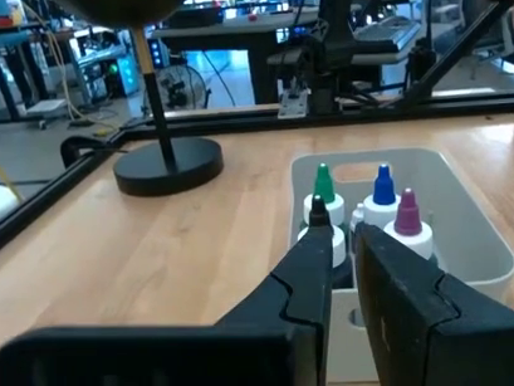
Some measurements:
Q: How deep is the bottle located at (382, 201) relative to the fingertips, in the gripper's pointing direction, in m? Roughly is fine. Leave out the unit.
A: 0.15
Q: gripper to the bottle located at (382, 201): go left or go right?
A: right
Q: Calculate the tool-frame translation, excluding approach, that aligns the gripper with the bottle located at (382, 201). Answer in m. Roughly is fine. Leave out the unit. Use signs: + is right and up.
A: [0.04, -0.06]
